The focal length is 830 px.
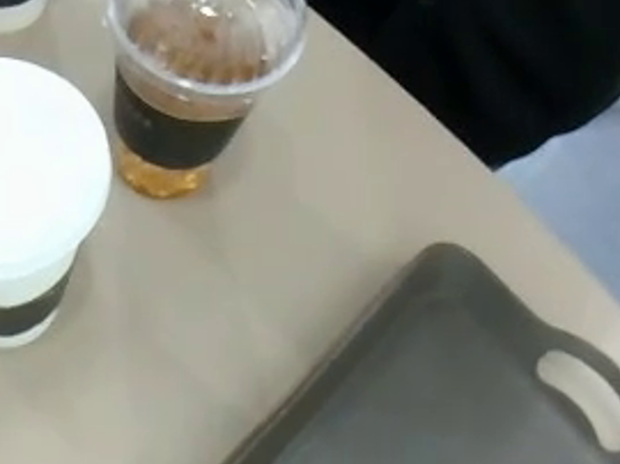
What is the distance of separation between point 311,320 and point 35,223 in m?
0.228

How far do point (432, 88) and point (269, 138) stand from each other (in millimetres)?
179

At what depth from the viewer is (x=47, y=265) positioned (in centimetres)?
29.6

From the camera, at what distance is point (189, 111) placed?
377 millimetres

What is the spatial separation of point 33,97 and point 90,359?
0.180m

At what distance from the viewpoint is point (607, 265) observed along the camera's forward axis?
183.6cm

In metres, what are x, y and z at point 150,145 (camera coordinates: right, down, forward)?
(-0.080, -0.045, 0.416)

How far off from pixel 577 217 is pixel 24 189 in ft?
5.678

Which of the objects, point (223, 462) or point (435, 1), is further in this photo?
point (435, 1)

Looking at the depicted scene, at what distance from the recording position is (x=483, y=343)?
20.10 inches

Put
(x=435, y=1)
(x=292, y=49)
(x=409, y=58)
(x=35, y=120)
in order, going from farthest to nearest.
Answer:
(x=409, y=58) → (x=435, y=1) → (x=292, y=49) → (x=35, y=120)

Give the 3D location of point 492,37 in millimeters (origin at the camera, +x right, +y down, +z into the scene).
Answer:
(131, -140, 576)

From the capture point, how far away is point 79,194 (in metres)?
0.293

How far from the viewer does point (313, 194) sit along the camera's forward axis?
0.517 meters

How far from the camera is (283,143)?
526mm

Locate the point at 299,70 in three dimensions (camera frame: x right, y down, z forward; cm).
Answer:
(-0.5, -10.9, 55.4)

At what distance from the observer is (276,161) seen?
0.518 meters

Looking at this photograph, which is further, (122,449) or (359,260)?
(359,260)

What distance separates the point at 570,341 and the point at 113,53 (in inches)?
13.27

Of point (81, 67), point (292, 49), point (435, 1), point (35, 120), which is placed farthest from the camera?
point (435, 1)

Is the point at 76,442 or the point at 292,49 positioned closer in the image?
the point at 292,49

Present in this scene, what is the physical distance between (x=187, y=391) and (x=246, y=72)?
18.3 centimetres

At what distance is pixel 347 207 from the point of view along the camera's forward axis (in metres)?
0.522
